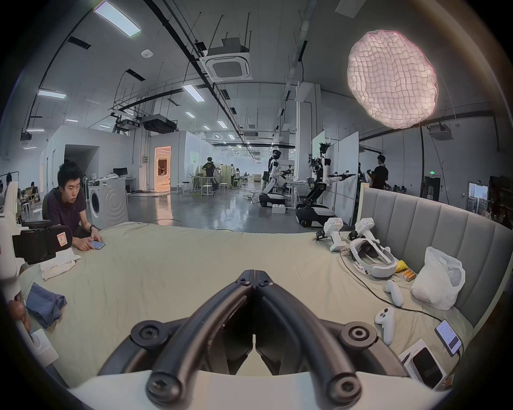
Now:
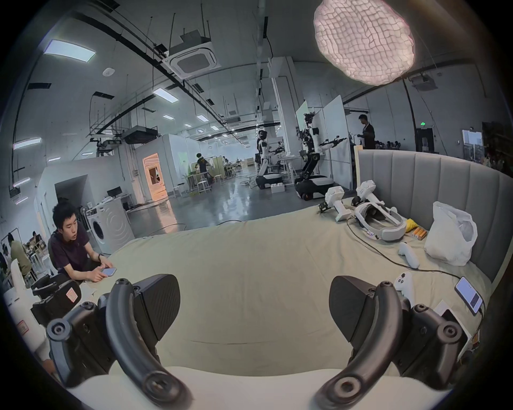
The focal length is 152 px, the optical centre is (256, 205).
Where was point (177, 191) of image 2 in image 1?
[180, 188]
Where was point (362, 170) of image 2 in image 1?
[364, 207]
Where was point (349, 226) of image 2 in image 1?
[342, 258]
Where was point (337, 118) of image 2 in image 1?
[350, 153]
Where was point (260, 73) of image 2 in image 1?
[287, 95]
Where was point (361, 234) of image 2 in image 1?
[352, 267]
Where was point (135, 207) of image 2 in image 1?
[136, 192]
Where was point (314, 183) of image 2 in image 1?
[315, 212]
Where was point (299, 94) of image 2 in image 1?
[320, 123]
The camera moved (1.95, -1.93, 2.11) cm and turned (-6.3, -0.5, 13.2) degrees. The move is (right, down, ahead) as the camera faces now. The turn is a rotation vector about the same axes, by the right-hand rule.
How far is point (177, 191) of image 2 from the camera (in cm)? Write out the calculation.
In image 1: (180, 188)
Lens distortion: too large to triangulate
Estimated depth ≈ 610.6 cm
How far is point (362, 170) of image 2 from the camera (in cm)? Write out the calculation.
In image 1: (364, 207)
Lens distortion: too large to triangulate
Estimated depth ≈ 88.5 cm
